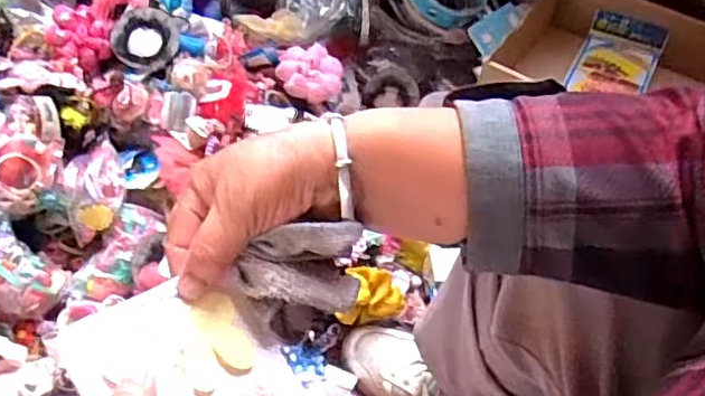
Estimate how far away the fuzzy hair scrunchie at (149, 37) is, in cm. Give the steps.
Edge pixels: (111, 41), (180, 41)
Actual size ≈ 9.8 cm
Size in the image = 180 - 111 = 69 px
Focal length ≈ 650 px
Depth = focal length · actual size / size in the image = 650 · 9.8 / 69 = 92.3 cm
